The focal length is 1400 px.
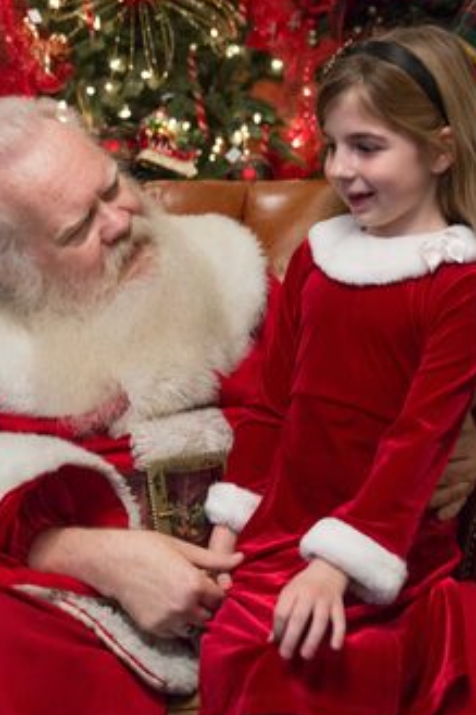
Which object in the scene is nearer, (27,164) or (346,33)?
(27,164)

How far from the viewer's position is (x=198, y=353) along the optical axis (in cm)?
202

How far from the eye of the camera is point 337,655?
5.17ft

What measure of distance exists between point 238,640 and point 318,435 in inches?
11.3

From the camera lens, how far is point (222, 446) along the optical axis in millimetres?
2006

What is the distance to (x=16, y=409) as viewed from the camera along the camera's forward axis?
6.37 feet

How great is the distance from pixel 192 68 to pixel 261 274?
138 cm

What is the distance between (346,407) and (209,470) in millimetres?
309

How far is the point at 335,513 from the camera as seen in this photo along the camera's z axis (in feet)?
5.42

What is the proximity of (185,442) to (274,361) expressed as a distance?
19 centimetres

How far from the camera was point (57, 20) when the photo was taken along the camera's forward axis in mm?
3311

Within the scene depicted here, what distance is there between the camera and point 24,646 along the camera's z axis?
63.5 inches

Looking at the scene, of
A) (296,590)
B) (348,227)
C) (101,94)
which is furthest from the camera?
(101,94)

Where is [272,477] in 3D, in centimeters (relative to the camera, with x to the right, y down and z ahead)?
(5, 16, 182)

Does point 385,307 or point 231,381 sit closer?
point 385,307

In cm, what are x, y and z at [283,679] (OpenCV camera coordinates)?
(5, 36, 157)

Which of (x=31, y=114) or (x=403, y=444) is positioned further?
(x=31, y=114)

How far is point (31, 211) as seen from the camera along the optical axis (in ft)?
6.32

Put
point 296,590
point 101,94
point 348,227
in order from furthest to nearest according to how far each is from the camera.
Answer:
point 101,94, point 348,227, point 296,590

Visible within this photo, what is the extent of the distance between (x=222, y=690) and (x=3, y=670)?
26cm

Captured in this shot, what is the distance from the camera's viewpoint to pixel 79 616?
5.65 feet

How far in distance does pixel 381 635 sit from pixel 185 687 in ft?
0.90

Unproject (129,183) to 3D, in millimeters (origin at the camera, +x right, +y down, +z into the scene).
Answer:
(-160, -255, 2071)
